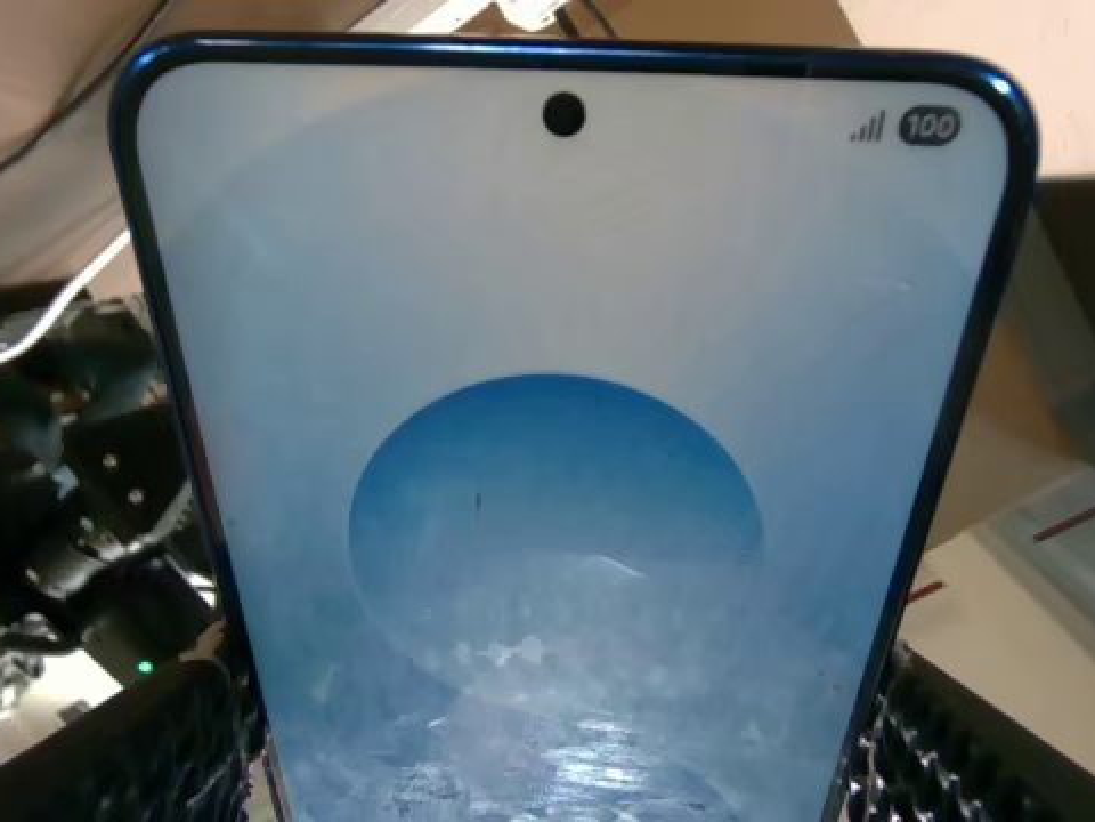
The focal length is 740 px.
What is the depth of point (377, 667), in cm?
8.5
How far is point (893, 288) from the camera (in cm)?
6.4
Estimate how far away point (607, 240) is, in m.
0.06
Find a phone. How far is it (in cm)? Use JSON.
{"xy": [571, 284], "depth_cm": 6.5}
